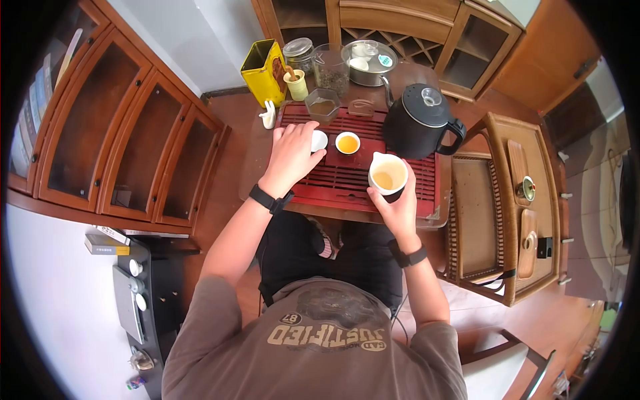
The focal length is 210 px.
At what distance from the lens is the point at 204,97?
1.412m

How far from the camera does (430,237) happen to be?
0.992 m

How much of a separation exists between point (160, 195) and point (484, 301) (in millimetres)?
2126

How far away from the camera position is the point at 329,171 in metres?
0.476

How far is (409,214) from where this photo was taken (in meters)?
0.379

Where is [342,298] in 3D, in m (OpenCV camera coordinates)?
(0.042, 0.207, 0.405)

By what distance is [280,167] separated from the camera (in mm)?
364

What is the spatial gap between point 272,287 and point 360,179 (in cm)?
38.0

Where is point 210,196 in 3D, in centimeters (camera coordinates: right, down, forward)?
(-79.8, -3.6, 131.6)

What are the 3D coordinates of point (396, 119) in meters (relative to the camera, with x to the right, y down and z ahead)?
(0.161, -0.180, 0.403)

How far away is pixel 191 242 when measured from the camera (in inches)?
47.30

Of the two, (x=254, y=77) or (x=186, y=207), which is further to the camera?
(x=186, y=207)

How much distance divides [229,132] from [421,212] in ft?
4.776

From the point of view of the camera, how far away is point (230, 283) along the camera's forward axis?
340mm

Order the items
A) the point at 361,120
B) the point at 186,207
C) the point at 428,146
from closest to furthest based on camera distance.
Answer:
the point at 428,146, the point at 361,120, the point at 186,207

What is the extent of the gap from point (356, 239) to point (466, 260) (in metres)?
0.817

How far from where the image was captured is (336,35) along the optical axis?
88.8 cm

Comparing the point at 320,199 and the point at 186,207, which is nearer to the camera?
the point at 320,199

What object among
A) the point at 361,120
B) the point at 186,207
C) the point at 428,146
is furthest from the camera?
the point at 186,207

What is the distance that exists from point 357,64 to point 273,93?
267 millimetres

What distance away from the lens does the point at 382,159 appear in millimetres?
386

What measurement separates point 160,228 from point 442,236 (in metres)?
1.605
